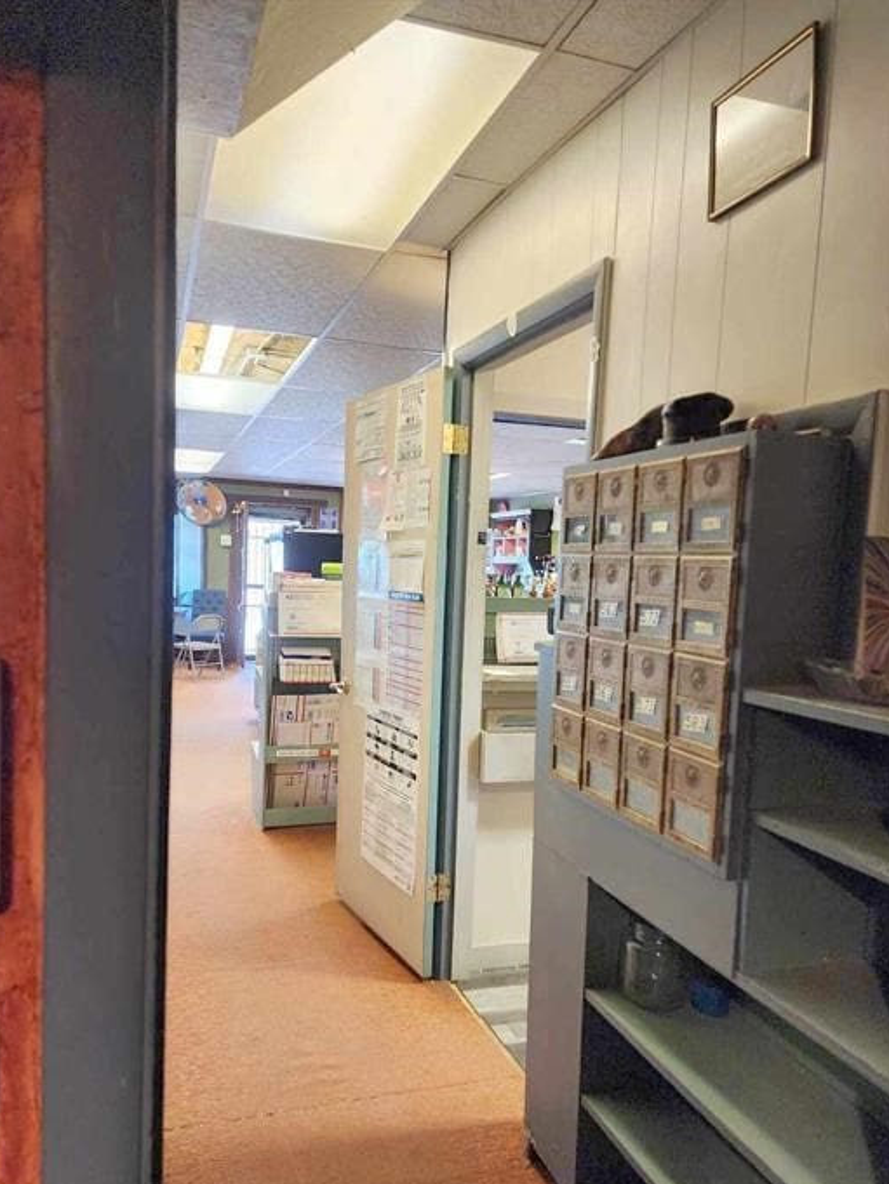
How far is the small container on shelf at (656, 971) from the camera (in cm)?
167.4
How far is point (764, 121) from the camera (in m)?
1.45
